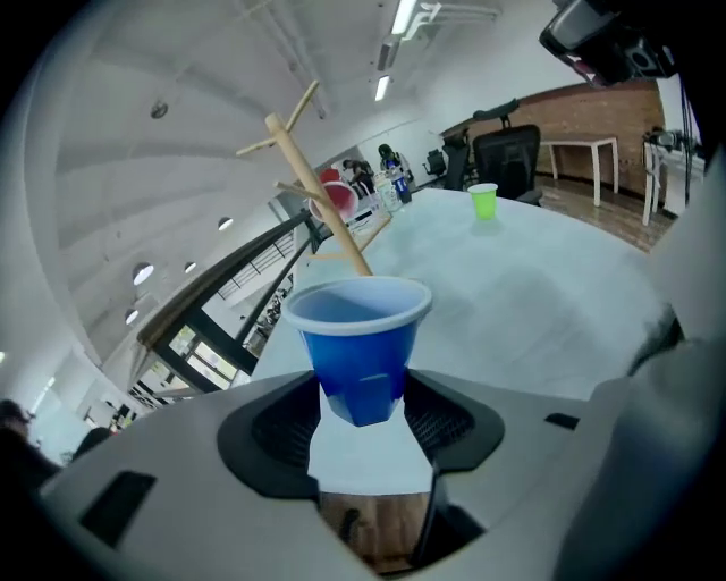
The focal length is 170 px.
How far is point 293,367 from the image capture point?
1.021 ft

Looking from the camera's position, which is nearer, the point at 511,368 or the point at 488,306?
the point at 511,368

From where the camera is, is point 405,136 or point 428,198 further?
point 405,136

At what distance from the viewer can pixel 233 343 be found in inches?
19.08

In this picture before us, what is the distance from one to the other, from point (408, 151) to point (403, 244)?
5.86 meters

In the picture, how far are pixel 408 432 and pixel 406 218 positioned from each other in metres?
0.71

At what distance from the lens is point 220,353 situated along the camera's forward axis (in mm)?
456

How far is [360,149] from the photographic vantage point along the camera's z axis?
4.38m

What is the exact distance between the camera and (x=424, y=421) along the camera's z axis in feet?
0.27

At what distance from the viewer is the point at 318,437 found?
0.18 metres

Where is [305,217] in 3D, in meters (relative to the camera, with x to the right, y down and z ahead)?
(-0.526, -0.671, 1.534)

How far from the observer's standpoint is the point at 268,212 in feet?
16.99

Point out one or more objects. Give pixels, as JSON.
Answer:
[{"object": "blue cup", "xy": [360, 342]}]

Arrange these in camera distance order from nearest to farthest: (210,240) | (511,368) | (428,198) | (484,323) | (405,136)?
(511,368)
(484,323)
(428,198)
(405,136)
(210,240)

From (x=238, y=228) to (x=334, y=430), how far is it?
6.95 meters

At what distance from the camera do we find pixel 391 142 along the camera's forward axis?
428.9 cm

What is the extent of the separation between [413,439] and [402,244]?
46.4cm

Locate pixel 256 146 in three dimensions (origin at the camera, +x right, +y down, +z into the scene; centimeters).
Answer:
(-14.2, -19.3, 17.4)
